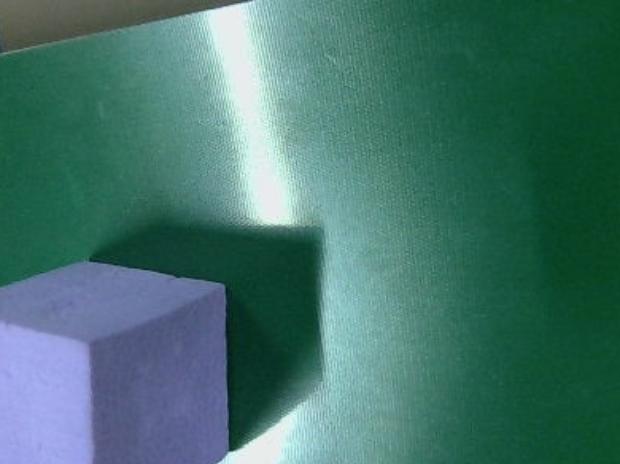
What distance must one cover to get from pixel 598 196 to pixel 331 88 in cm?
7.3

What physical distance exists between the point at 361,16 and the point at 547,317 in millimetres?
90

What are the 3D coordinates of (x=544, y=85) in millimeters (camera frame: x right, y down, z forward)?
(55, -34, 172)

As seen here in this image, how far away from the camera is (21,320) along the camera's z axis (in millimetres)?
199

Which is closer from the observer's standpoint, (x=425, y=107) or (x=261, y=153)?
(x=425, y=107)

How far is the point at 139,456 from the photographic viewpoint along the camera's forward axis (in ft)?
0.674

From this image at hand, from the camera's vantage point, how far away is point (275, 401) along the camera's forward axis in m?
0.230

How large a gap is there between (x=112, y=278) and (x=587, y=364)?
14.3 centimetres

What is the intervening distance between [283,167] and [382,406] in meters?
0.074

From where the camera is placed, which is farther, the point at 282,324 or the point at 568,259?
the point at 282,324

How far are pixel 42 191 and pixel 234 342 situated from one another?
0.089 meters

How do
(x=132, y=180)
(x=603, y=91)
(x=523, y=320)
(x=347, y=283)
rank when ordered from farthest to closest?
(x=132, y=180)
(x=347, y=283)
(x=523, y=320)
(x=603, y=91)

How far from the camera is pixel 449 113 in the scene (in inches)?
7.26

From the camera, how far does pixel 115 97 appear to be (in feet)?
0.760

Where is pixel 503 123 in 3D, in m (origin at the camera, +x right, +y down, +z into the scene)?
(0.047, -0.026, 0.179)

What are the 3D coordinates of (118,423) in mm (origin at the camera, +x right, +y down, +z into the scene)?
(-51, 51, 197)

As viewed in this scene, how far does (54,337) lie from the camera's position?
0.620 ft

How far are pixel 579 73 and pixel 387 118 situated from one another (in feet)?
0.158

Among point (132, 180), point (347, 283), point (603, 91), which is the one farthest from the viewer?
point (132, 180)

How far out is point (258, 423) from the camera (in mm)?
236

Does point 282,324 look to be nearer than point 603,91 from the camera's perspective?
No

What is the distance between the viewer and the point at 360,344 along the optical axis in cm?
21.2

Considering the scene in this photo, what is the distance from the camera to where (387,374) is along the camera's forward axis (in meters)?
0.210
